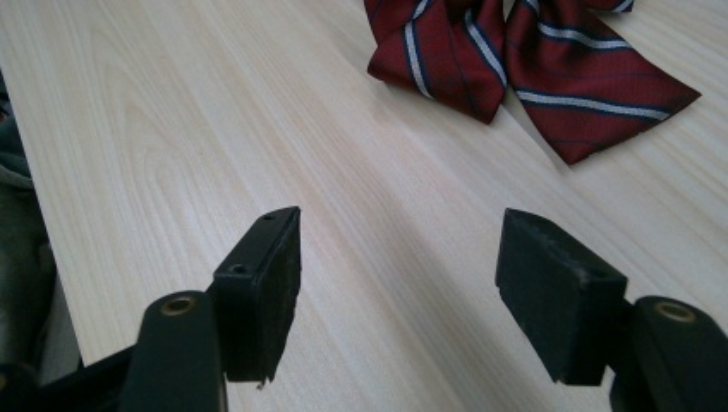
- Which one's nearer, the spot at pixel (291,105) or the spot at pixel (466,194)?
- the spot at pixel (466,194)
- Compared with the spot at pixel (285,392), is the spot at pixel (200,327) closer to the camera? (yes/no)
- yes
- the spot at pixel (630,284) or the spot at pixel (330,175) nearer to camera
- the spot at pixel (630,284)
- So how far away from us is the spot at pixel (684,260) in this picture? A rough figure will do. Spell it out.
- fourteen centimetres
